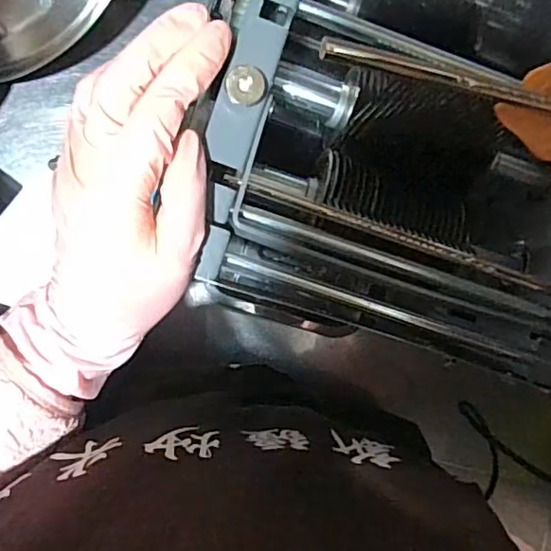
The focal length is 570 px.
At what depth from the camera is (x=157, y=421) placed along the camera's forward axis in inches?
11.25

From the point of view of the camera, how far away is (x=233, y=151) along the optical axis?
28.6 cm

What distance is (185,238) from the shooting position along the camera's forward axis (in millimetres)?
253

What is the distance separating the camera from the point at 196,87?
25.2 centimetres

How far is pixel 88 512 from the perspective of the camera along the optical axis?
20.7 cm

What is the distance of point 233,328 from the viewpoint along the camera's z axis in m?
0.590

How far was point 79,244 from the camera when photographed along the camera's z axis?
25.9 centimetres

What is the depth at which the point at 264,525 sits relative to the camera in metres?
0.210

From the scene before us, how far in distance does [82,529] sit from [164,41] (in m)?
0.202

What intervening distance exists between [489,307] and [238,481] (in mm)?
187

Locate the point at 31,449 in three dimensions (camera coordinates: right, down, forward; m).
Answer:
(-0.120, 0.084, 0.273)

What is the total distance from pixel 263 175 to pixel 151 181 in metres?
0.115

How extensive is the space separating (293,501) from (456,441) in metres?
0.539

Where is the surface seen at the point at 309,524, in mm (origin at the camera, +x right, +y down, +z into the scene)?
(11, 93, 216)

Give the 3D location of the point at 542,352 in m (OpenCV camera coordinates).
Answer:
(0.148, 0.043, 0.329)

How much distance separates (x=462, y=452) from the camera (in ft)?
2.316
